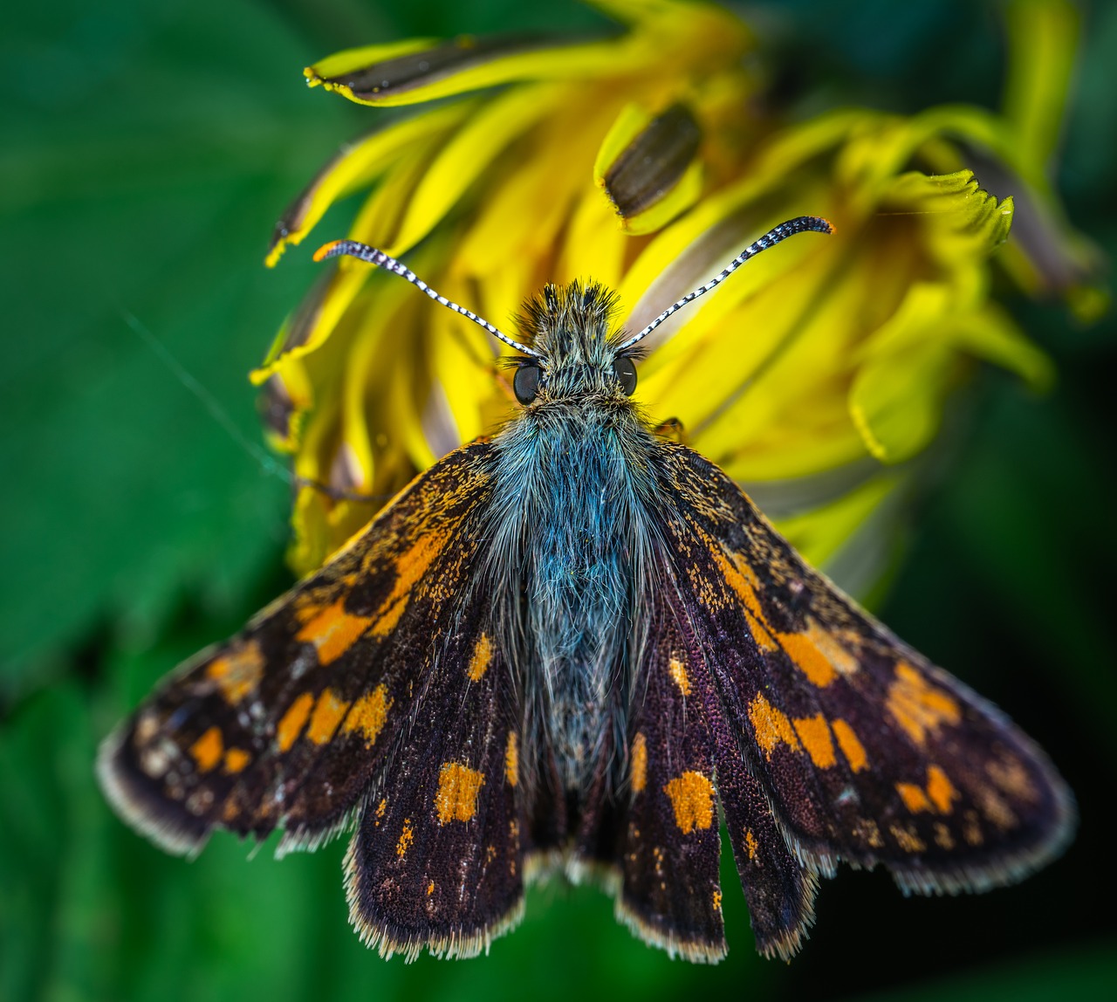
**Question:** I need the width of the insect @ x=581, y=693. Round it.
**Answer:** ~1 inch.

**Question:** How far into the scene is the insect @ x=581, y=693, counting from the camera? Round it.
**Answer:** ~2 inches.

